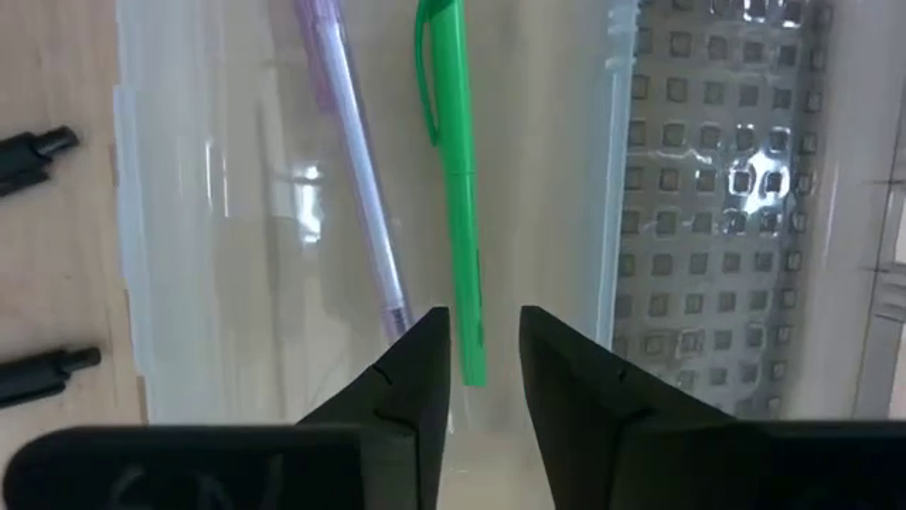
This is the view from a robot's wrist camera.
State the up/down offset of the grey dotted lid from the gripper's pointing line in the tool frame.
up by 0.005 metres
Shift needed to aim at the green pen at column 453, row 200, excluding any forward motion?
left by 0.010 metres, up by 0.019 metres
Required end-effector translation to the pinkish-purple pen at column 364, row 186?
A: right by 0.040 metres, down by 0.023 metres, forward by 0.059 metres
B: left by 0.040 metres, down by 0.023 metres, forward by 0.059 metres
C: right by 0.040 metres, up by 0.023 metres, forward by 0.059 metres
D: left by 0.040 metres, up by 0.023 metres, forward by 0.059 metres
D
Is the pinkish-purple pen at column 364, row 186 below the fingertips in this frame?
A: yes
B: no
B
